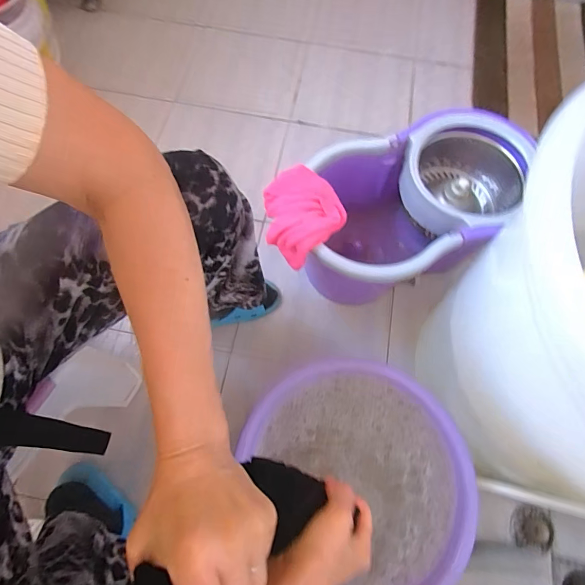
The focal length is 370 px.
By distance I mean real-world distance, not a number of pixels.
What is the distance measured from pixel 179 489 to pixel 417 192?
55.6 centimetres

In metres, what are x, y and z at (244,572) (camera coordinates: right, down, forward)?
(-0.028, 0.161, 0.214)

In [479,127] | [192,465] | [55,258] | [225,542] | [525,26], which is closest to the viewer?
[225,542]

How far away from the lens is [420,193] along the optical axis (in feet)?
2.018

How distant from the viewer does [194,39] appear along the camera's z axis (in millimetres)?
1073

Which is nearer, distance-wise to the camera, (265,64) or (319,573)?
(319,573)

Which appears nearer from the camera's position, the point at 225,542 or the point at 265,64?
the point at 225,542

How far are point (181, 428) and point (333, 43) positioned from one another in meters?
1.159

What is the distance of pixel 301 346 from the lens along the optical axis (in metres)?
0.741

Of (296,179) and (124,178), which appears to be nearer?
(124,178)

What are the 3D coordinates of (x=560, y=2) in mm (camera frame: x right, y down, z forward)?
(821, -889, 1150)

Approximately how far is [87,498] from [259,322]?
1.321 feet

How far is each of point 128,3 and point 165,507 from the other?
4.406 feet

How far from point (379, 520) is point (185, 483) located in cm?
43.0

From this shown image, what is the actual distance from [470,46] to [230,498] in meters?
1.272

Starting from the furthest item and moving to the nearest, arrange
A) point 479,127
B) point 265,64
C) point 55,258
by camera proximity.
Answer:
point 265,64 > point 479,127 > point 55,258

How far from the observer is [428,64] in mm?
1057

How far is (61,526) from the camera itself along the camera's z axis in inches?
18.53

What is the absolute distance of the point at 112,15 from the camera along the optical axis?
106.1cm

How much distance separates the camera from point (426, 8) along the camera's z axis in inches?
43.58

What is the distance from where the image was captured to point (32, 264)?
338mm

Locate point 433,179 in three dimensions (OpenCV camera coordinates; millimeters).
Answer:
(290, -234, 772)

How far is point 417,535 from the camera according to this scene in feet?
1.812
